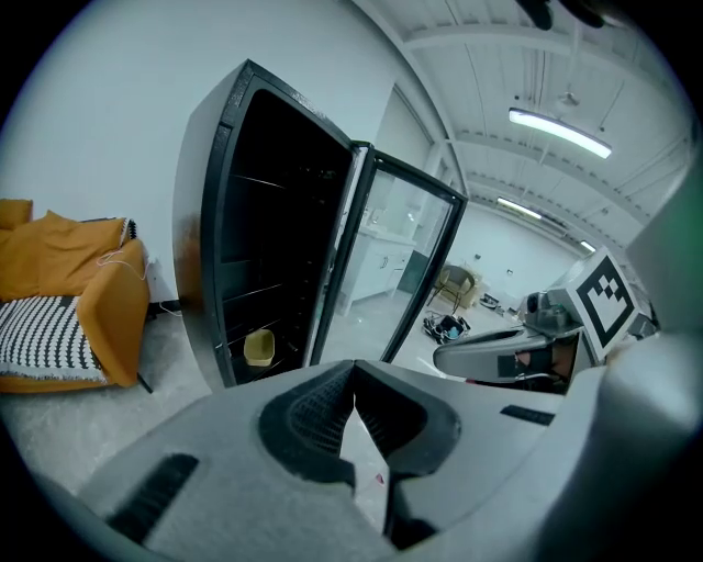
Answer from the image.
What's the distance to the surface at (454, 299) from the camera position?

2.51 meters

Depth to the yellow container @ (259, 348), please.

0.59 meters

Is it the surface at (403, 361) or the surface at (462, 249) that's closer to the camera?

the surface at (403, 361)

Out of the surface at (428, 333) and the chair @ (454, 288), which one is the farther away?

the chair @ (454, 288)

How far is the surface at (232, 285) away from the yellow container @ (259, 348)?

0.27 meters

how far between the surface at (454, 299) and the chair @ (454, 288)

0.27 meters

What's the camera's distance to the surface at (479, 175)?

3.02 meters

